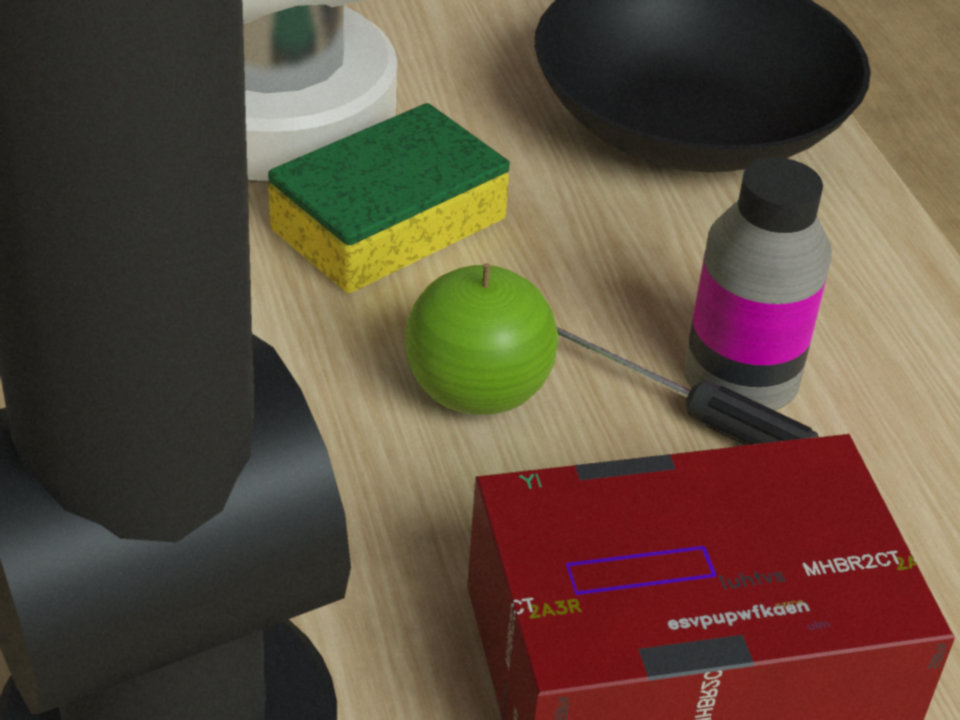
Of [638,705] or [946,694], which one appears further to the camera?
[946,694]

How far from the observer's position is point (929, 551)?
63.8 cm

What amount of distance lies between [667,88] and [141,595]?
49.9 cm

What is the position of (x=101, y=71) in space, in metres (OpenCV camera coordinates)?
(-0.073, -0.056, 0.331)

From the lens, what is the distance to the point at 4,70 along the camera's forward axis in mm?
332

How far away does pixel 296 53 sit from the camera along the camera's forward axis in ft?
2.51

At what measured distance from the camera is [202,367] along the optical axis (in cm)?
39.8

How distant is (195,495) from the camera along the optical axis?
1.395 feet

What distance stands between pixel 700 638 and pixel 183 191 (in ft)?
0.80

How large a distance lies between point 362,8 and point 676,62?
0.552 ft

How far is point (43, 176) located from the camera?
13.74 inches

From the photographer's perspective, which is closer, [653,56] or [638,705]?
[638,705]

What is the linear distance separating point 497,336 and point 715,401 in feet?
0.30

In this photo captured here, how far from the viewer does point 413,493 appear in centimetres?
64.6

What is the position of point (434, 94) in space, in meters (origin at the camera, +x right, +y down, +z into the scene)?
(-0.022, -0.131, 0.846)

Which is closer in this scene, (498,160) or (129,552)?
(129,552)

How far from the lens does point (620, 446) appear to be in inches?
26.40
